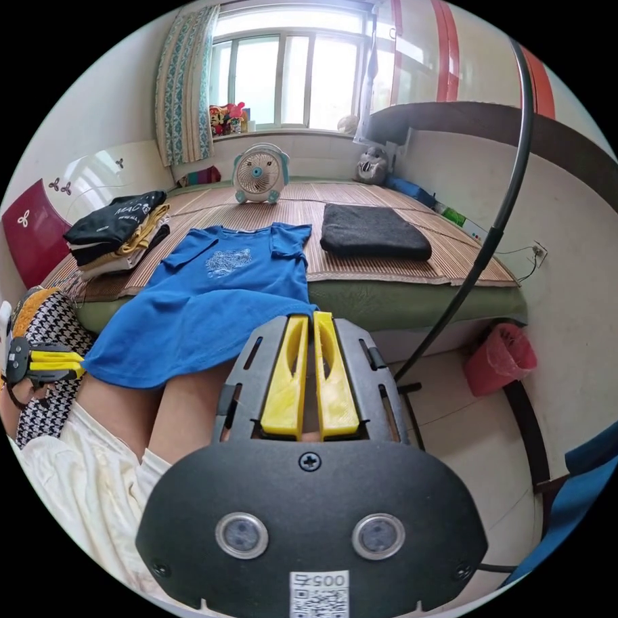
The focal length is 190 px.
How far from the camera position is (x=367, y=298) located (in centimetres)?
44.3

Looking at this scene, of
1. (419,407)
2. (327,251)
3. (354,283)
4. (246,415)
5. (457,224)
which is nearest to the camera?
(246,415)

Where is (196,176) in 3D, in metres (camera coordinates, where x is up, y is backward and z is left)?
(1.342, -1.470, 1.138)

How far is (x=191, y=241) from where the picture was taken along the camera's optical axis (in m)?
0.576

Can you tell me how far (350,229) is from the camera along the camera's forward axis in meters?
0.557

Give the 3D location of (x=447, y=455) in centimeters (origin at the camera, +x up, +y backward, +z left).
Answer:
(-61.3, -51.1, -58.3)

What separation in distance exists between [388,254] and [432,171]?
139.1cm

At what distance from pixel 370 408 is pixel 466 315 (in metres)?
0.648

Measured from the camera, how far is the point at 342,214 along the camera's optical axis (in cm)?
63.4

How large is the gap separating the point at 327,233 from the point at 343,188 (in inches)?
39.90

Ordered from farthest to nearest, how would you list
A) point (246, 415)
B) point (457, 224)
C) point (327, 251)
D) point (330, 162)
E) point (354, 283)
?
point (330, 162) > point (457, 224) > point (327, 251) > point (354, 283) > point (246, 415)

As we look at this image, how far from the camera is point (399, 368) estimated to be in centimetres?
81.1

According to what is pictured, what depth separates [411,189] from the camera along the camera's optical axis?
1.195 metres

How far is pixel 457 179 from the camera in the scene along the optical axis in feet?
3.013

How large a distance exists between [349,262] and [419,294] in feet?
0.677

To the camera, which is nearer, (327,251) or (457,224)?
(327,251)

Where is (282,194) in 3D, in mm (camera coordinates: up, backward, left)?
(702, -1053, 167)

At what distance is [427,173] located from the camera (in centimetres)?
118.4

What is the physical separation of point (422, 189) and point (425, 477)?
167.6cm

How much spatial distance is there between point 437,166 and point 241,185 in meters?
1.461

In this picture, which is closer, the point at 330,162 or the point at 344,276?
the point at 344,276

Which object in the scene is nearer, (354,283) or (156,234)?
(354,283)

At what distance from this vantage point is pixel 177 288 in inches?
16.34
